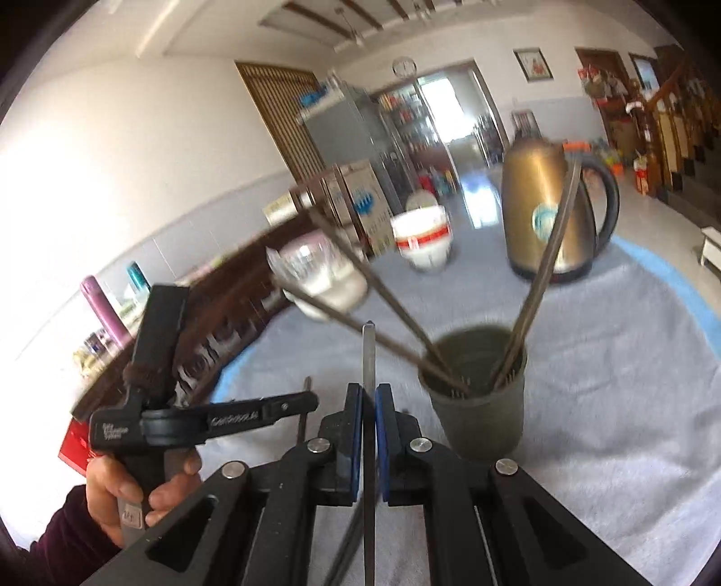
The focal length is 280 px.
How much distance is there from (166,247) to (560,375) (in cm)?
177.7

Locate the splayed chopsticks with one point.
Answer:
(380, 285)

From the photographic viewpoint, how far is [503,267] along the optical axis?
42.9cm

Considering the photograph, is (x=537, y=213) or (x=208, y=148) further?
(x=208, y=148)

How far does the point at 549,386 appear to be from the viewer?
21.9 cm

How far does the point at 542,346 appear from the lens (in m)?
0.262

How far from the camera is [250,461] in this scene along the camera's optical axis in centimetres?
29.6

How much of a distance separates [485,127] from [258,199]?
3761mm

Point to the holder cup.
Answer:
(477,397)

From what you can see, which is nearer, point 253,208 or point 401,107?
point 253,208

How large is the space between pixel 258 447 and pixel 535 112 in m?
4.858

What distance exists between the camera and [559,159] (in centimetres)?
26.8

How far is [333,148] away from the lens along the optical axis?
8.345ft

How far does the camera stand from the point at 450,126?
3526 mm

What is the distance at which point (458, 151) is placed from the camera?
379.8 centimetres

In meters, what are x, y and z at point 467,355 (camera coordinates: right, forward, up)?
(0.076, 0.194, -0.028)

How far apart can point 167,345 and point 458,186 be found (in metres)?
4.651

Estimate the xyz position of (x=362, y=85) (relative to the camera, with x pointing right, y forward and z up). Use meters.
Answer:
(-0.038, 3.314, 3.750)

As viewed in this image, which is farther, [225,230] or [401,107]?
[401,107]
